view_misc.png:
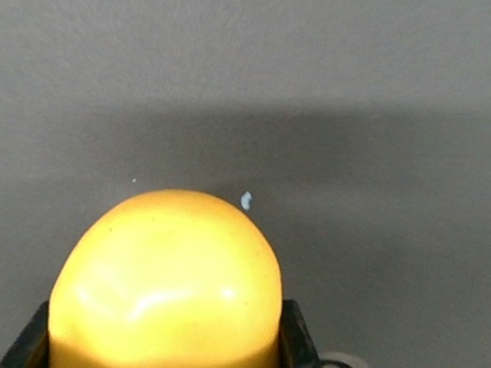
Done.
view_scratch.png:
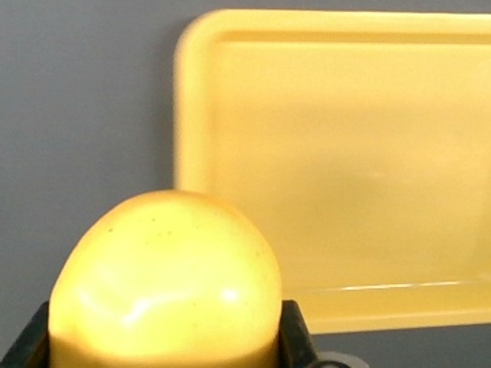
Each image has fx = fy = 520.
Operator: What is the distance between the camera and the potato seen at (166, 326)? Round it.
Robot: Close to 5 in.
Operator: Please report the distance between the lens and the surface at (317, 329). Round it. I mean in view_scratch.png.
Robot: Depth: 17 in.
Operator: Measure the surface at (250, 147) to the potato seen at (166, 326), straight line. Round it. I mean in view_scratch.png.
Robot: Roughly 11 in.
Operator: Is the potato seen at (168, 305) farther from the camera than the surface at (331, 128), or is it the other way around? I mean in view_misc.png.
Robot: The surface at (331, 128) is more distant.
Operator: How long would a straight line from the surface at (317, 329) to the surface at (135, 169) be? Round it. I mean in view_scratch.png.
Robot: approx 8 in
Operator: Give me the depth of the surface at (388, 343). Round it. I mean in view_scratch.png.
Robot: The camera is 19 in from the surface at (388, 343).
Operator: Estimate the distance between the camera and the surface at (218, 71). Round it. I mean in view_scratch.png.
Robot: About 15 in.
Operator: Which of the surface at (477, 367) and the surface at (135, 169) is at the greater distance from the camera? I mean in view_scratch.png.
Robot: the surface at (477, 367)
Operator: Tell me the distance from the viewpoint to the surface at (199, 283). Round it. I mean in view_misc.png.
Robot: The depth is 5 in.
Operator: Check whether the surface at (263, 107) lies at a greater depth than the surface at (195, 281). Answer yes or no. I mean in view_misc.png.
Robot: Yes.
